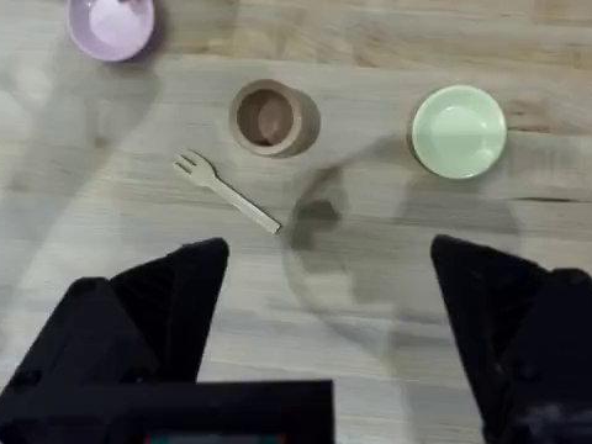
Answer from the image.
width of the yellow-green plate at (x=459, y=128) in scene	81 mm
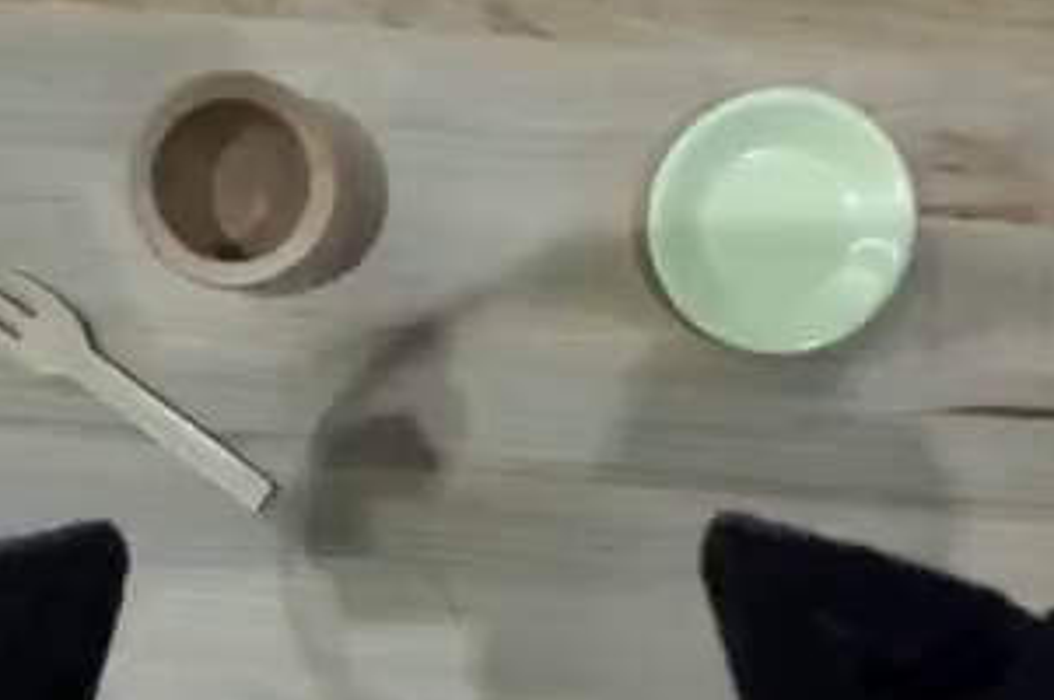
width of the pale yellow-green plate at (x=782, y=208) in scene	79 mm
